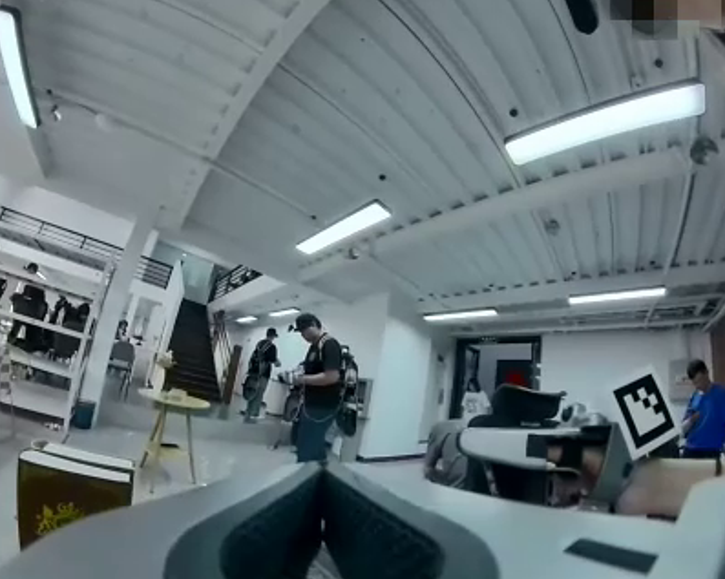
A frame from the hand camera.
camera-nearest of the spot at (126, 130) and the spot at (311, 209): spot at (126, 130)
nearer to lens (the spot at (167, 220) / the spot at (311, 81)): spot at (311, 81)
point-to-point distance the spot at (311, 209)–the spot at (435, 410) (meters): 4.13
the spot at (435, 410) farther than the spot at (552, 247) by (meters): 1.93
